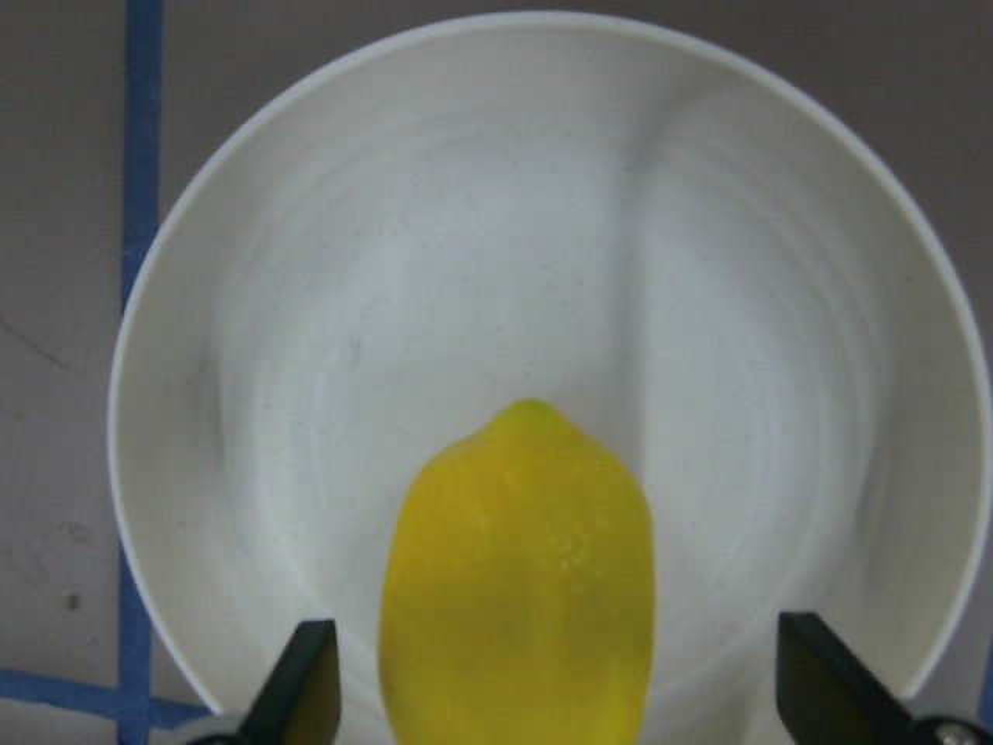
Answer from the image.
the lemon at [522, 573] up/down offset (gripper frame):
up 2 cm
